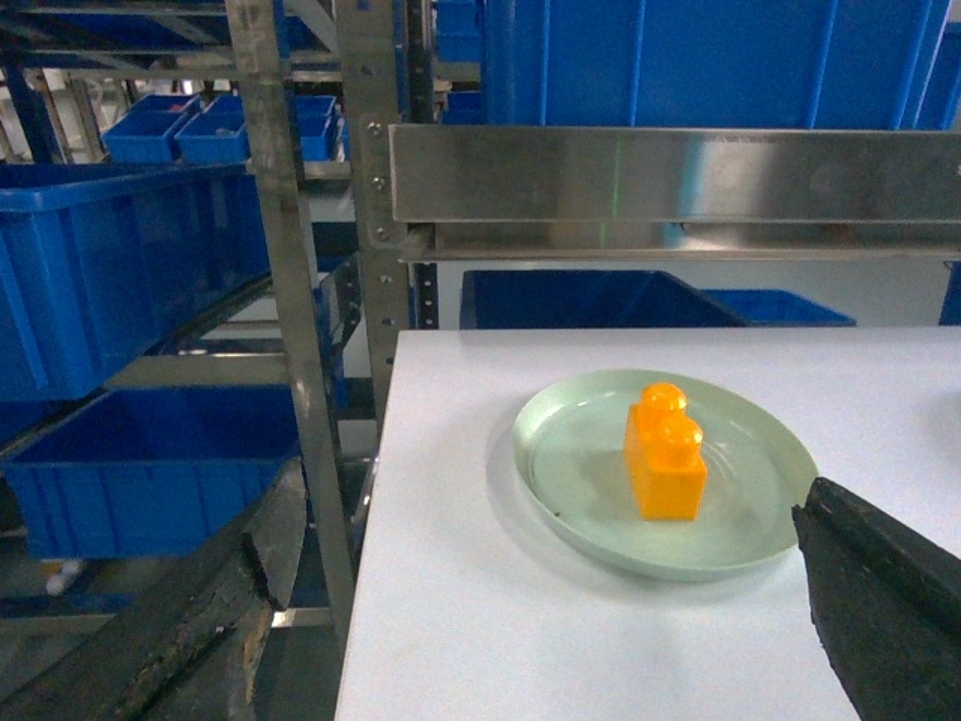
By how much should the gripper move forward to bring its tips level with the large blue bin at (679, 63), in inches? 16 in
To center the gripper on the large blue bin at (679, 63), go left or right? right
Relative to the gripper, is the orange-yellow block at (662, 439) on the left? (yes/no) no
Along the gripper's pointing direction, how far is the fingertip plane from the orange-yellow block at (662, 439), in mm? 183 mm
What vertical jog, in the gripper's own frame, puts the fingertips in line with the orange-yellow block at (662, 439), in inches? down by 5 in
